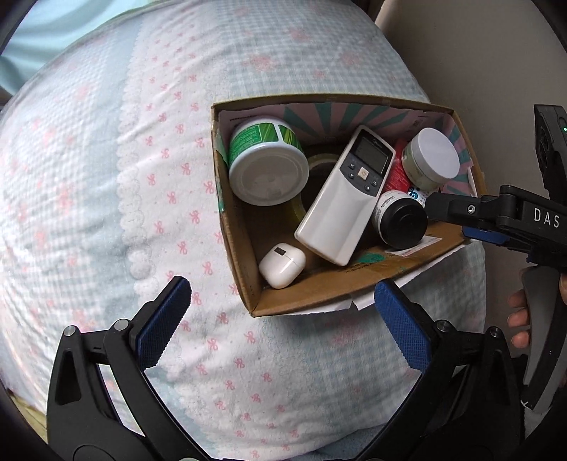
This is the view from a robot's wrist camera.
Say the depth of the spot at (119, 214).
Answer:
22.7 cm from the camera.
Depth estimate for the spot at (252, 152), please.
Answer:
16.2 cm, roughly.
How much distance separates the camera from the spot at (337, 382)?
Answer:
Roughly 22.4 cm from the viewpoint.
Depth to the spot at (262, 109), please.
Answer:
Depth: 18.3 cm.
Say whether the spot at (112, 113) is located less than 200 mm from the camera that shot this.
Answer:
Nope.
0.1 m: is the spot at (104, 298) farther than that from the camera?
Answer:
Yep.
